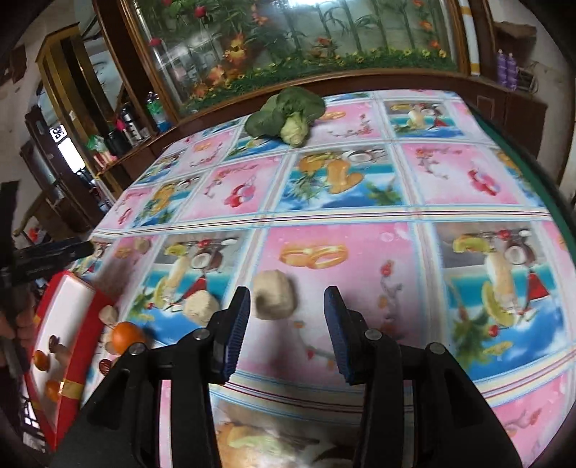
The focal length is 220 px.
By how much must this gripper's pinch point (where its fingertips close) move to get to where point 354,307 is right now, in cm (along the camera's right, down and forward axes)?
(4.4, 0.9, 0.5)

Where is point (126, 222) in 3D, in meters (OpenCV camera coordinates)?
(-0.305, -0.029, 0.346)

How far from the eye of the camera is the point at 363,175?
0.730 feet

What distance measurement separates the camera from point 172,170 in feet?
1.42

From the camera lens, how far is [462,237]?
0.14 metres

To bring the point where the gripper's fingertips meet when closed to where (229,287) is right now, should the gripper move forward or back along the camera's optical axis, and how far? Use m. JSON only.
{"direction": "forward", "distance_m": 0.046}

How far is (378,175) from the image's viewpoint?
0.22 m

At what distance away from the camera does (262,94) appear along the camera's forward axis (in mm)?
997

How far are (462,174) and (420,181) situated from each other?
0.199 ft

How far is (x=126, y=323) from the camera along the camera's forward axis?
0.14 metres

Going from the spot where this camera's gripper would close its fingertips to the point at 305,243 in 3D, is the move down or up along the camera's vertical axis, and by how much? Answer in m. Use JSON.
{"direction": "up", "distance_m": 0.031}

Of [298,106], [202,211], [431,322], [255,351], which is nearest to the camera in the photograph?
[431,322]

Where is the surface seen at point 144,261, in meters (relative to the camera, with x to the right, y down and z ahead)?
(-0.179, 0.031, 0.239)

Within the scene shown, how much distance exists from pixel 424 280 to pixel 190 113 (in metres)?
1.53

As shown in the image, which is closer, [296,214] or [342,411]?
[342,411]

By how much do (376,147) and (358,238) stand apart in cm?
15.7

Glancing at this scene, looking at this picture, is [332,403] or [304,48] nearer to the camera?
[332,403]

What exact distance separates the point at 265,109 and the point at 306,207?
9.00 inches

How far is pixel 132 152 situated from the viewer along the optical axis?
125.8 cm

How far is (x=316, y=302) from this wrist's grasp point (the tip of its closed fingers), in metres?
0.03

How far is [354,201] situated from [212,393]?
7.84 inches

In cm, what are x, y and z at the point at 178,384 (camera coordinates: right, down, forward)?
(-3.2, 4.4, 5.0)

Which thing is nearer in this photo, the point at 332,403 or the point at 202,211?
the point at 332,403

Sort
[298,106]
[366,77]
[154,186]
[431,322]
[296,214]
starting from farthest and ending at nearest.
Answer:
[366,77] > [154,186] > [298,106] > [296,214] > [431,322]

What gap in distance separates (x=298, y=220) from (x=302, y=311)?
0.290 feet

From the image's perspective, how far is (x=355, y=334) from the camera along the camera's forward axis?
78 millimetres

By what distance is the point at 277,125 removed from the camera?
0.30 metres
